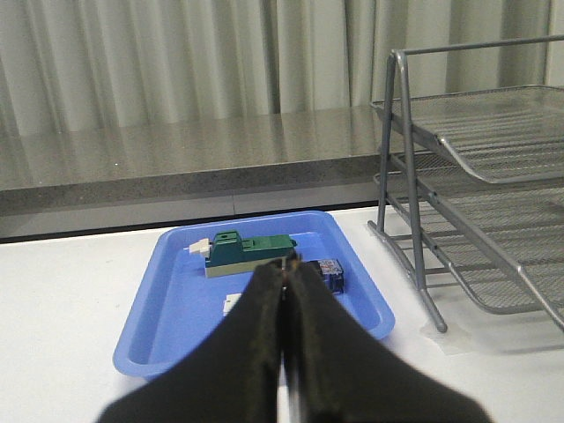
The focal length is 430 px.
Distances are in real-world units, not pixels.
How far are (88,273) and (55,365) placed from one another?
196 millimetres

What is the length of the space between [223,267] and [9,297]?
0.943 feet

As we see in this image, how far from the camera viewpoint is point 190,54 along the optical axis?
127.7cm

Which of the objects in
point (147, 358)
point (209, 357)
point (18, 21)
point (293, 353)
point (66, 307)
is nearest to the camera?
point (209, 357)

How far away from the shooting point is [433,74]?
1.307 meters

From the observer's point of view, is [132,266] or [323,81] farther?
[323,81]

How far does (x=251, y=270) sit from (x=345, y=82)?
0.871 metres

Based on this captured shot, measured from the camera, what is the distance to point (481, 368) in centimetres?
37.9

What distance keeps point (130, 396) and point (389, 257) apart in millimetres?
551

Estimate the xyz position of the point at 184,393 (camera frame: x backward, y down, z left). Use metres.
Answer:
(-0.064, 0.030, 0.014)

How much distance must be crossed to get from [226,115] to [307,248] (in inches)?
30.89

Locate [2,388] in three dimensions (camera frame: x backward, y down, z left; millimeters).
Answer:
(-411, 186, 266)

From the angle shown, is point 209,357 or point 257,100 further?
point 257,100

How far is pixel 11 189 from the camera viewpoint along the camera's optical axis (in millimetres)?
724

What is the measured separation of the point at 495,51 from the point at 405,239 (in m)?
0.938

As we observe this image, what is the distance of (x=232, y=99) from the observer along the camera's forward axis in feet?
4.318

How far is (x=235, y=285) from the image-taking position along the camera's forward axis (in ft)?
1.782

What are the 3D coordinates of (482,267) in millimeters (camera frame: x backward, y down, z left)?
(-519, 90, -238)

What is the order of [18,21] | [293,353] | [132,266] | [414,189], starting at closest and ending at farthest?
[293,353], [414,189], [132,266], [18,21]

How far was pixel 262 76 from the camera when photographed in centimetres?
127.1

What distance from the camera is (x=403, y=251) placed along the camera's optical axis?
1.928 feet

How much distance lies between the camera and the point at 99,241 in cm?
72.9

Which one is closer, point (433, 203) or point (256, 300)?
point (256, 300)
